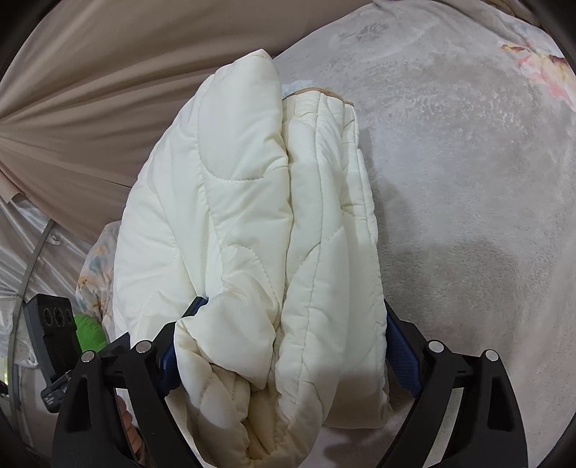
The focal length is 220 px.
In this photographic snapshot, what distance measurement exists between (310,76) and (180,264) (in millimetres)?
291

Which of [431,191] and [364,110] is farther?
[364,110]

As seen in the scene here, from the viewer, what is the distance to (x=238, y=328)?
70mm

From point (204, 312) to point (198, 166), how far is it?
0.239 ft

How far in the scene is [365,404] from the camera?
73 mm

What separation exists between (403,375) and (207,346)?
0.07 meters

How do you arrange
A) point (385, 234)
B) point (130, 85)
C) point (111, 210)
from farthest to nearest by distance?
point (111, 210), point (130, 85), point (385, 234)

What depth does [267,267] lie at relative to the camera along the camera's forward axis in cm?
8.3

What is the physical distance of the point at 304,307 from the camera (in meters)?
0.07

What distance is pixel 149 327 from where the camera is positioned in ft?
0.34

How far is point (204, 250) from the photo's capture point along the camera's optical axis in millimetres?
103

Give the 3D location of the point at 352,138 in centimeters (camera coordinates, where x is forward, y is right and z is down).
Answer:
(11.5, 3.7, -6.0)

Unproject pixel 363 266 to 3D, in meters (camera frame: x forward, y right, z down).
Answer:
(0.090, 0.031, 0.010)

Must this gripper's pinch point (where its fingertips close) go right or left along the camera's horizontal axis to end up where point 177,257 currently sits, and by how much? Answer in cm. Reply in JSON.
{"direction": "left", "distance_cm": 6.4}

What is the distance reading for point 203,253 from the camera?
10.3 centimetres

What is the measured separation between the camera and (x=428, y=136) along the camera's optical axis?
12.6 centimetres

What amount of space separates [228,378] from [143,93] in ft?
1.72

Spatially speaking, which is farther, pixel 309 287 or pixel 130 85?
pixel 130 85

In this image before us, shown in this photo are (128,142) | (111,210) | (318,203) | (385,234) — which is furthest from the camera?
(111,210)

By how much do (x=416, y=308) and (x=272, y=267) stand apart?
84 millimetres

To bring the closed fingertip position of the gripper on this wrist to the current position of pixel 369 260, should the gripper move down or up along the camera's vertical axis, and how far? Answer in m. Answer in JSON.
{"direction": "up", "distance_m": 0.029}

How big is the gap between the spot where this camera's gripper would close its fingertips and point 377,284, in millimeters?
58

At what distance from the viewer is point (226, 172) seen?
9.3 centimetres

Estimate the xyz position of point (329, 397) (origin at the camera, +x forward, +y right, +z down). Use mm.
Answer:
(64, 14, 55)

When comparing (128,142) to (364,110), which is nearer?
(364,110)

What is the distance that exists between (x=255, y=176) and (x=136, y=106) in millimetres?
485

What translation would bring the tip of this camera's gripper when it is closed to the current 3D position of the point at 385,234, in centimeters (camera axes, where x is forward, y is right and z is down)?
(0.3, 6.0, -4.1)
